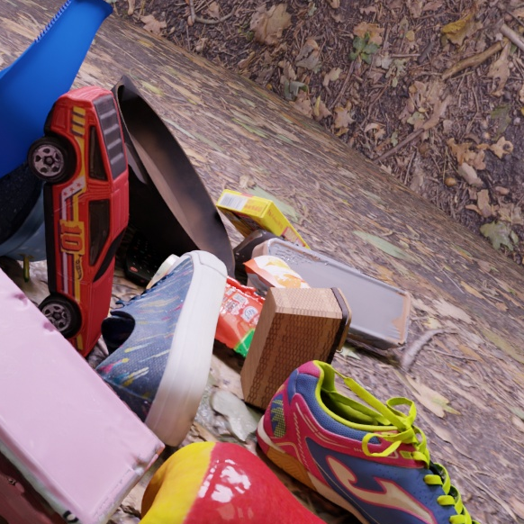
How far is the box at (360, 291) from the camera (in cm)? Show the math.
Edges: (252, 256), (408, 327)
Actual size across the line of sight ≈ 20.0 cm
Size in the image = sqrt((408 - 252)^2 + (327 - 256)^2) = 171 px
Focal length ≈ 830 px
Distance from the camera = focal length * actual size / size in the image = 830 * 20.0 / 171 = 97.1 cm
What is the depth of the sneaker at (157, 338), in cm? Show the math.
Edges: (204, 251), (167, 446)
Actual size across the line of sight ≈ 15.0 cm
Size in the image = sqrt((204 - 167)^2 + (446 - 251)^2) = 198 px
Distance from the camera = focal length * actual size / size in the image = 830 * 15.0 / 198 = 62.9 cm
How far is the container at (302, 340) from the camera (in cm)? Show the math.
Edges: (303, 288), (262, 410)
Actual size across the line of sight ≈ 10.7 cm
Size in the image = sqrt((303 - 262)^2 + (410 - 288)^2) = 129 px
Distance from the camera = focal length * actual size / size in the image = 830 * 10.7 / 129 = 68.8 cm
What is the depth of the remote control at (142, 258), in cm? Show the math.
Edges: (127, 233), (164, 259)
Actual size across the line of sight ≈ 4.6 cm
Size in the image = sqrt((164 - 127)^2 + (259 - 233)^2) = 45 px
Distance from the camera = focal length * actual size / size in the image = 830 * 4.6 / 45 = 84.8 cm
